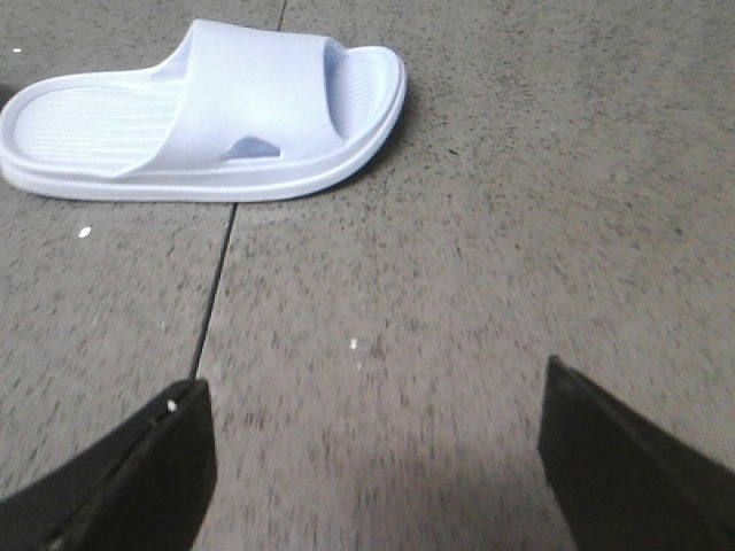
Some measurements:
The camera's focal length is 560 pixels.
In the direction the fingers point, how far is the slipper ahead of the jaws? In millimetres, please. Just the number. 210
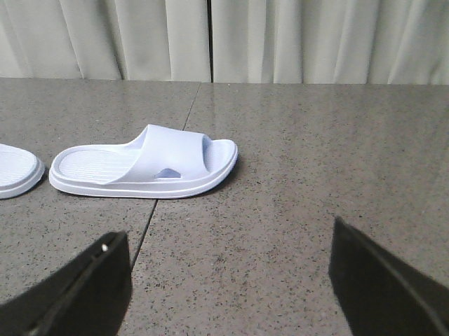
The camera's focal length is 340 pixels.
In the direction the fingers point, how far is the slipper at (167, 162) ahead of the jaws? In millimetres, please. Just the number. 290
